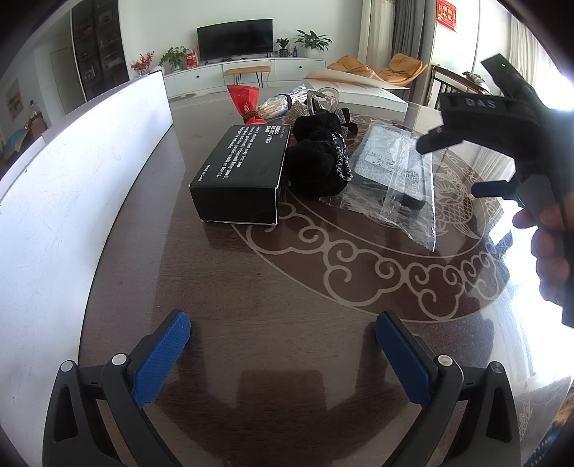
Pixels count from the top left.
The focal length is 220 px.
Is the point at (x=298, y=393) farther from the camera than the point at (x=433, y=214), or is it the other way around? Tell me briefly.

Looks like the point at (x=433, y=214).

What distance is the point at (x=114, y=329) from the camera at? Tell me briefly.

Roughly 10.6cm from the viewpoint.

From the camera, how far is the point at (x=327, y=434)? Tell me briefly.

Roughly 7.8cm.

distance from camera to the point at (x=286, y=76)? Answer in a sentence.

Its depth is about 204.6cm.

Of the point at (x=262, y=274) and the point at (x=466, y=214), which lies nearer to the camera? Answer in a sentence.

That's the point at (x=262, y=274).

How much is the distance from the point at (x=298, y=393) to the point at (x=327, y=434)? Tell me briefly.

Roughly 2.8cm in a straight line.

